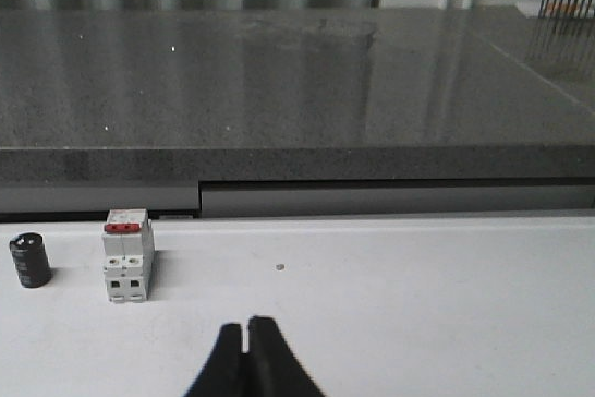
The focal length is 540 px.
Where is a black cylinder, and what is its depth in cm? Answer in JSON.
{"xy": [26, 247], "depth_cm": 50.4}
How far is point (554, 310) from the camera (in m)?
0.497
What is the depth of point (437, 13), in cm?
102.3
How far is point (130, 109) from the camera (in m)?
0.641
